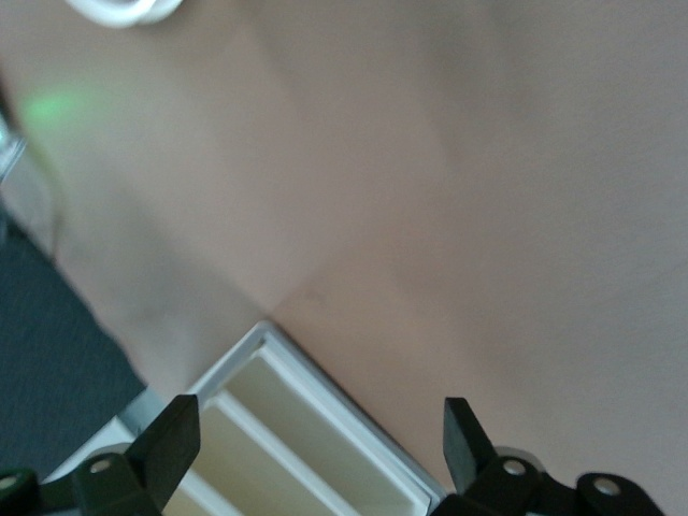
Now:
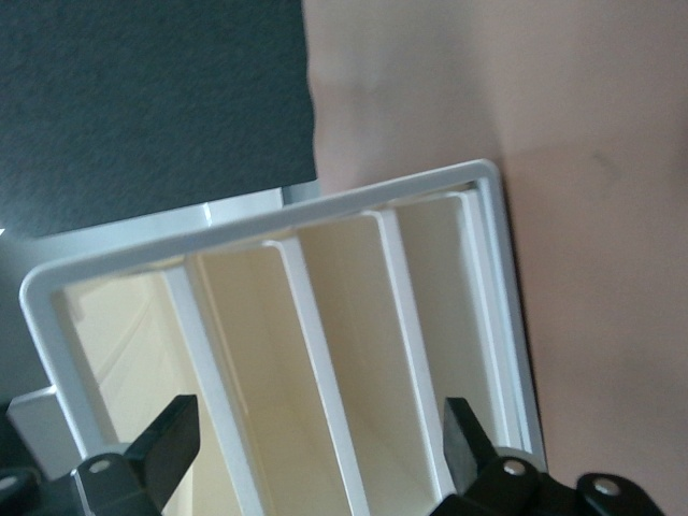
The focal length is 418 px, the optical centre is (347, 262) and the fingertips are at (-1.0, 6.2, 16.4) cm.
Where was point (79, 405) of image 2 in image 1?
out of view
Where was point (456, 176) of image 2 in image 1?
[251, 341]
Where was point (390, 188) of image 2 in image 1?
[220, 370]
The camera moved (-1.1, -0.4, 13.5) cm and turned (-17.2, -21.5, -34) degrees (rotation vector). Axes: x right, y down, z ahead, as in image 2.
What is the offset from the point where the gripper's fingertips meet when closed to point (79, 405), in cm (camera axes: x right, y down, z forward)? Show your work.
Same point in image 1: out of view, so can't triangulate
Depth ≈ 21.5 cm
Right of the camera ≈ -14.0 cm
Down from the camera ≈ 7.5 cm
From the fingertips = (right, down, depth) - fingertips = (-14.0, 7.5, 21.5) - (-1.0, 6.2, 16.4) = (-13.0, 1.3, 5.1) cm
Between the fingers? no
